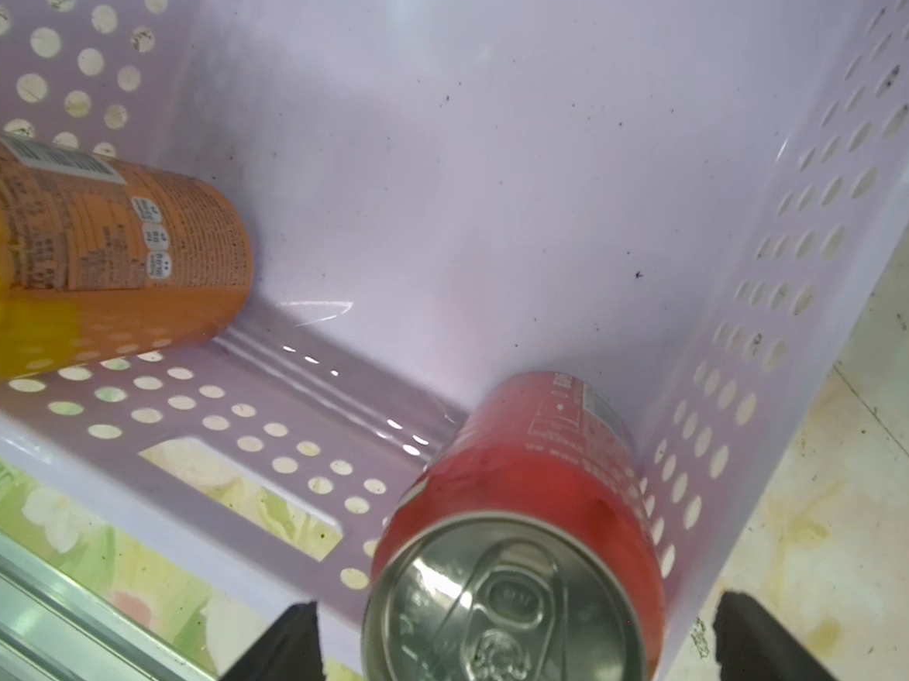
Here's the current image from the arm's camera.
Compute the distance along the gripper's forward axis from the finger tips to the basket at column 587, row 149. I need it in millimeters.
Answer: 145 mm
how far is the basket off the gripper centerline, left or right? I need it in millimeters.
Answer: 26 mm to the right
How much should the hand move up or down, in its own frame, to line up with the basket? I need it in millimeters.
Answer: 57 mm up
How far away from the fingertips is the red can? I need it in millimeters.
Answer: 4 mm
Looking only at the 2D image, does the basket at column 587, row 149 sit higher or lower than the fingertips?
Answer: higher
